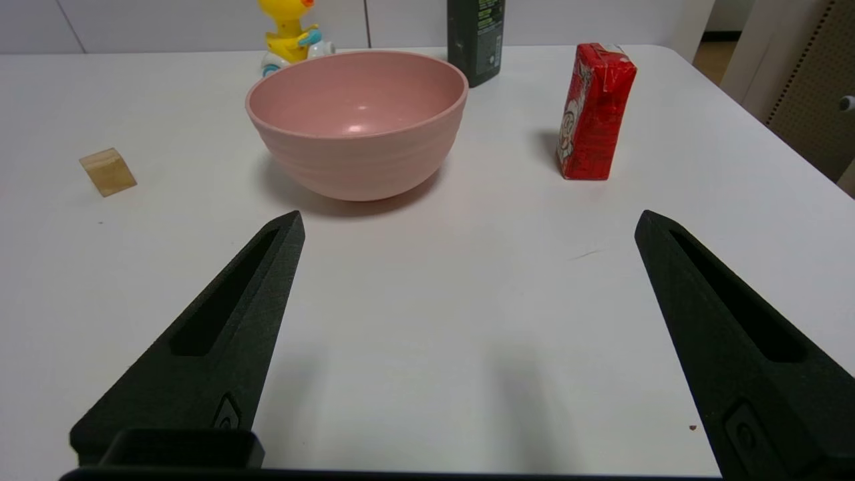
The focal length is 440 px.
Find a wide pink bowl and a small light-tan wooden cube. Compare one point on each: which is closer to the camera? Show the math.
Wide pink bowl: pixel (357, 123), depth ≈ 36.7 cm
Small light-tan wooden cube: pixel (107, 172), depth ≈ 33.3 cm
Compare the depths: 33.3 < 36.7
Closer to the camera: small light-tan wooden cube
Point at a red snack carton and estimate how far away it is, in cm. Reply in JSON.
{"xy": [593, 112], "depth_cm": 29.8}
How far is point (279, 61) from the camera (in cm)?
47.6
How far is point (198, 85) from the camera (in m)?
0.507
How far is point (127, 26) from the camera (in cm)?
58.0
